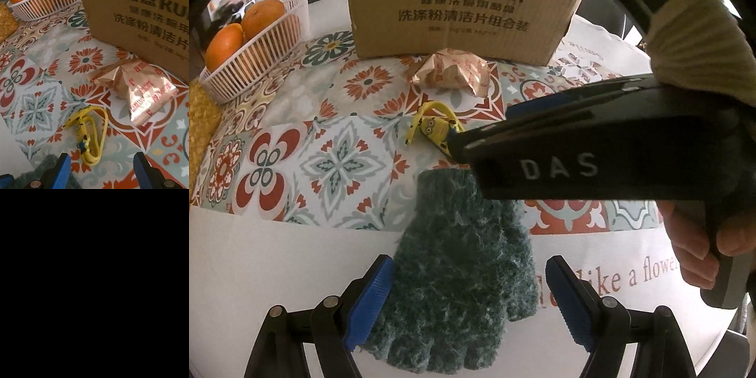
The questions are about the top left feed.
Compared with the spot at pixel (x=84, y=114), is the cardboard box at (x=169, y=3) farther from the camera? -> no
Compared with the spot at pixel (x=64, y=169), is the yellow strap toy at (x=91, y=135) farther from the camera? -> yes
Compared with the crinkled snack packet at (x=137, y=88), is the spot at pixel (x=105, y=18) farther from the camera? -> yes
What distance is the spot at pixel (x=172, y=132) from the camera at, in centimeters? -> around 13.4 centimeters
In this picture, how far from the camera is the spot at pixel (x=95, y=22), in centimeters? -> around 18.7 centimeters
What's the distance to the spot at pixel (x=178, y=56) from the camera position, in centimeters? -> around 13.4 centimeters
